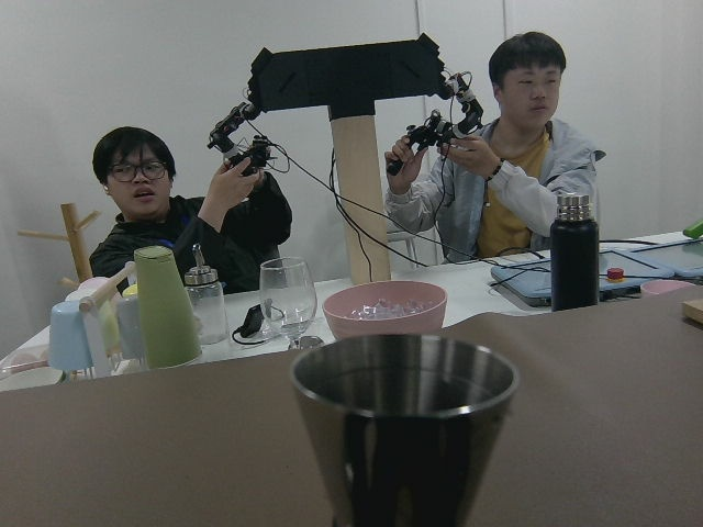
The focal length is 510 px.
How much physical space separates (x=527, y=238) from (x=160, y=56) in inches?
69.86

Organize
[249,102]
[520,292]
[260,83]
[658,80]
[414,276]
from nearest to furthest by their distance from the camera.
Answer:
[520,292]
[260,83]
[249,102]
[414,276]
[658,80]

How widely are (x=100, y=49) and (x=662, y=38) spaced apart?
270.5 centimetres

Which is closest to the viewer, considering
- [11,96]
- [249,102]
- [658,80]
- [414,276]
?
[249,102]

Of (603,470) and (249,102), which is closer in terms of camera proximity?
(603,470)

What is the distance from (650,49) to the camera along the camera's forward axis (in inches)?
101.51

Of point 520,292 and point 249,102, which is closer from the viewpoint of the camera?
point 520,292

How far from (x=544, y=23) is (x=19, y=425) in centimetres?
270.1

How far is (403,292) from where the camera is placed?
0.880 m

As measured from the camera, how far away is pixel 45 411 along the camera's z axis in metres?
0.534

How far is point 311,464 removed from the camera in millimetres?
397

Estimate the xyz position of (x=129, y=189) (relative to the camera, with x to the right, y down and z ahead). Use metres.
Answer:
(-0.555, -0.192, 1.270)

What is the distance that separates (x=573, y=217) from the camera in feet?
2.548

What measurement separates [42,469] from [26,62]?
92.04 inches

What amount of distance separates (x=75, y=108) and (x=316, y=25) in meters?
1.139

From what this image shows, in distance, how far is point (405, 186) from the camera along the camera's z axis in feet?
4.361

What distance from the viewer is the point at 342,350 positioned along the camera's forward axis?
0.264m

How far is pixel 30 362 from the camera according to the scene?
2.614 feet

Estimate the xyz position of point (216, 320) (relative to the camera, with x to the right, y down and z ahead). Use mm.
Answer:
(-220, 87, 830)

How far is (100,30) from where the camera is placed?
86.62 inches

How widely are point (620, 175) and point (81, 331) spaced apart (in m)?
2.750

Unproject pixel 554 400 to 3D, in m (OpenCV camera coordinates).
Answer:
(0.177, 0.118, 0.449)

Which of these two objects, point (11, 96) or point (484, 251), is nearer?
point (484, 251)
